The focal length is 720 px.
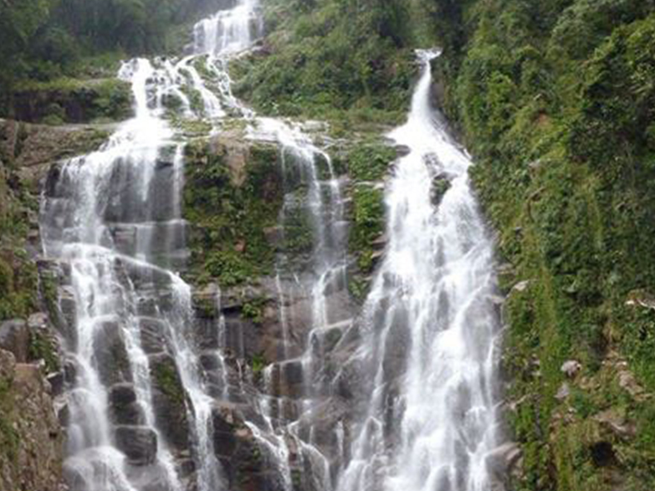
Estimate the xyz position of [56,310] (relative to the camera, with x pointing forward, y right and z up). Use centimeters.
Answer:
(1803, -698, -168)

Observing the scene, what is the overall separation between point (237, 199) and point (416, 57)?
14.2 meters

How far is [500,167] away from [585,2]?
5915 millimetres

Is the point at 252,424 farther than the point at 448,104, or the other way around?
the point at 448,104

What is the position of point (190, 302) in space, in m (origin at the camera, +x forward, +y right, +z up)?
(19.93, -3.85, -1.59)

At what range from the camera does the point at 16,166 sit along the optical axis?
24611 millimetres

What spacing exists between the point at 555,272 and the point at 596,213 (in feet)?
5.06

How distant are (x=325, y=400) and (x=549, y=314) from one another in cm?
589

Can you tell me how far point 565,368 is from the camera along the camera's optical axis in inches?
569

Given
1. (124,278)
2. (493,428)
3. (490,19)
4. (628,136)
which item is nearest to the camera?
(628,136)

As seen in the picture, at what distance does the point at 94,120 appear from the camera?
31993 millimetres

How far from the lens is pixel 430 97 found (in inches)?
1211

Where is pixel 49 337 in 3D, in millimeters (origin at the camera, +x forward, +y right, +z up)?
(16872, -6693, -2223)

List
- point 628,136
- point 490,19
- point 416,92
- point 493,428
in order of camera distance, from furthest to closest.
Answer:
point 416,92 > point 490,19 > point 493,428 > point 628,136

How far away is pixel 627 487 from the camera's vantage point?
11.9 metres

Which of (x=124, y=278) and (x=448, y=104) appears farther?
(x=448, y=104)

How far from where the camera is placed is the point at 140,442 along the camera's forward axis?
16168 millimetres

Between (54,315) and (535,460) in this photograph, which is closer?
(535,460)

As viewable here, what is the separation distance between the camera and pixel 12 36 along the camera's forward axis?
90.9ft

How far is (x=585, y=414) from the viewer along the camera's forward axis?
13261 mm

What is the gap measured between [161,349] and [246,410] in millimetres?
2709

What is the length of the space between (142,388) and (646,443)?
1084 cm

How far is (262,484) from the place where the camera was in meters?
16.4
